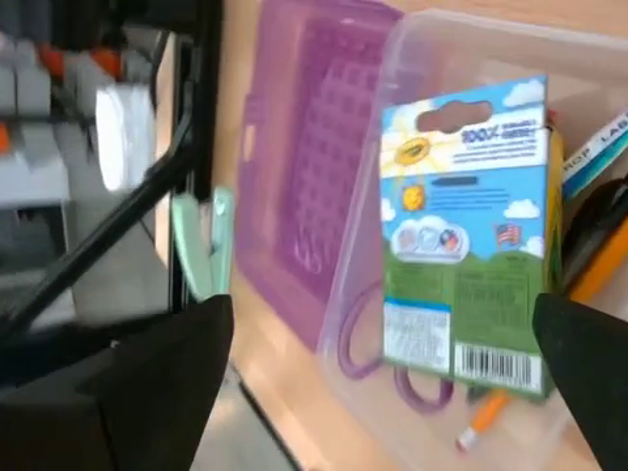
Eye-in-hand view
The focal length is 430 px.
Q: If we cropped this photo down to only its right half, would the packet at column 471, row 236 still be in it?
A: Yes.
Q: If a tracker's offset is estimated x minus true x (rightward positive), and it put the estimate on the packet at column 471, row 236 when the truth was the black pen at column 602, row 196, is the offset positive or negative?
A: Negative.
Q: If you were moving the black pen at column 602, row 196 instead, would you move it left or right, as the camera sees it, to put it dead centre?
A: Left.
